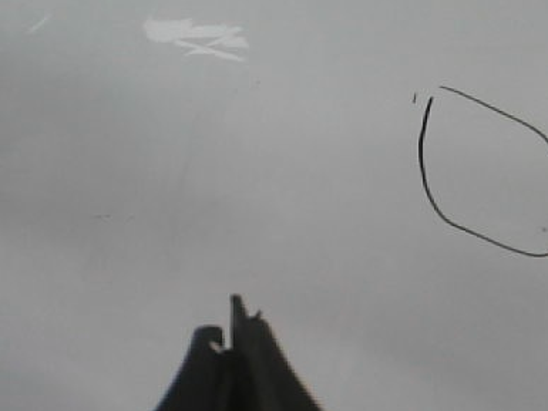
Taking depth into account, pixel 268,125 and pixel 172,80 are 2.8 in apart.
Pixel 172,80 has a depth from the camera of 16.8 in.
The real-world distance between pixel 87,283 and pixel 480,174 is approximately 10.4 in.
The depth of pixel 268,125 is 16.0 in.
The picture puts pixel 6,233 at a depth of 19.5 in.
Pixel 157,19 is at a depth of 16.9 in.
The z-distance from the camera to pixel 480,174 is 14.2 in.
